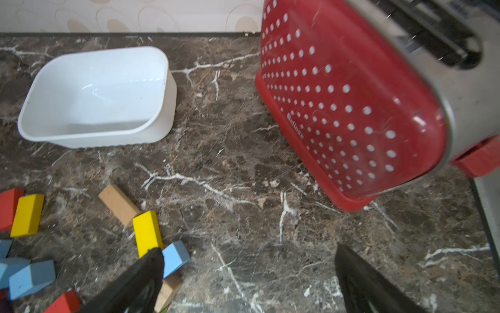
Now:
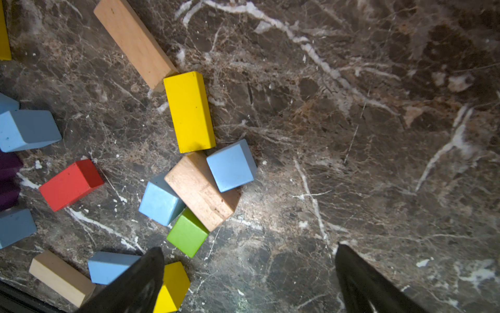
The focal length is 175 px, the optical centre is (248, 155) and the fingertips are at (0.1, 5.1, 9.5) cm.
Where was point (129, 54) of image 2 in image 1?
[114, 211]
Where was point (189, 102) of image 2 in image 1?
[146, 227]
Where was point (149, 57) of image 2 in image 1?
[124, 209]
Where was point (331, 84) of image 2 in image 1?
[220, 198]
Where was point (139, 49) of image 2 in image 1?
[120, 207]
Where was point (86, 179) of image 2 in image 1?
[68, 306]
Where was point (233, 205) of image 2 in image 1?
[173, 286]
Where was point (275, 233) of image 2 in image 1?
[209, 305]
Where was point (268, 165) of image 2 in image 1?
[197, 253]
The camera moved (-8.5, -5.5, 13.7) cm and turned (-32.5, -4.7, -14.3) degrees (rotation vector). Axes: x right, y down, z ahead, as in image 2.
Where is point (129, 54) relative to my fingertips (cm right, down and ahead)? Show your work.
In image 1: (114, 211)
Lens distortion: small, but non-square pixels can throw off triangulation
Estimated depth ≈ 14.7 cm
Right of the camera ≈ -10.1 cm
Down from the camera ≈ -7.9 cm
Offset = (right, down, depth) - fingertips = (-10.1, -7.9, 14.7) - (0.1, 5.1, 9.5) = (-10.2, -13.0, 5.2) cm
Would the fingertips close on that exact spot? no
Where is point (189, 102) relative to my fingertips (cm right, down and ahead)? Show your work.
In image 1: (146, 227)
Lens distortion: small
Without the rotation = (146, 227) rotated by (32.5, 4.7, 14.3) degrees = (165, 100)
Shift in x = 165 - 189 = -24 px
Pixels from centre = 165 - 248 = -83 px
Depth = (focal length · move right - pixels from centre · move ahead) / shift = (175 · (-8.5) - (-83) · 13.7) / (-24) = (-1487.5 - (-1137.1)) / (-24) = -350.4 / (-24) = 14.6 cm
Right of the camera ≈ -5.0 cm
Down from the camera ≈ -4.1 cm
Offset = (right, down, depth) - fingertips = (-5.0, -4.1, 14.6) - (0.1, 5.1, 9.5) = (-5.1, -9.2, 5.1) cm
Would the fingertips close on that exact spot? no
